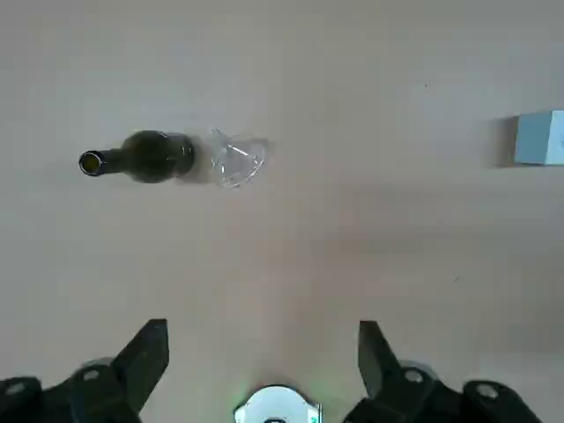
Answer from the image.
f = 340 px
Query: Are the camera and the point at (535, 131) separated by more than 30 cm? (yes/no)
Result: yes
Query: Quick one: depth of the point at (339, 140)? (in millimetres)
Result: 662
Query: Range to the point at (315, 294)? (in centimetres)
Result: 72.6
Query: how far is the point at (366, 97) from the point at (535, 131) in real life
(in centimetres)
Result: 30.9
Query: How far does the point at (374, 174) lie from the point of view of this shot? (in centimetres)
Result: 67.5
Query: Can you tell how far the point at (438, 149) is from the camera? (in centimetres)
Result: 66.3
